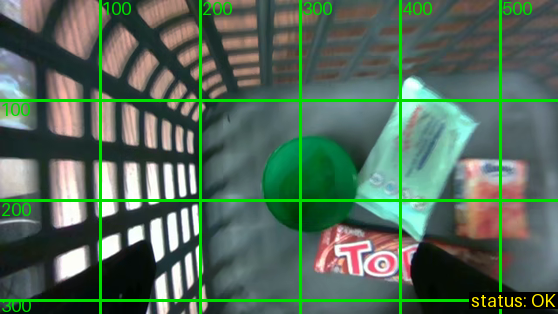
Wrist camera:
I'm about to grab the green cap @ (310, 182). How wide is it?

My estimate is 2.5 in.

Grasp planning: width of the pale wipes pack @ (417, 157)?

It's about 2.9 in across.

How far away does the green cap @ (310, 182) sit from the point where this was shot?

It's about 7.5 in away.

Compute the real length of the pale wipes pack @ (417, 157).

I'd put the pale wipes pack @ (417, 157) at 5.0 in.

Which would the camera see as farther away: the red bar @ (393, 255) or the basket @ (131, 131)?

The red bar is more distant.

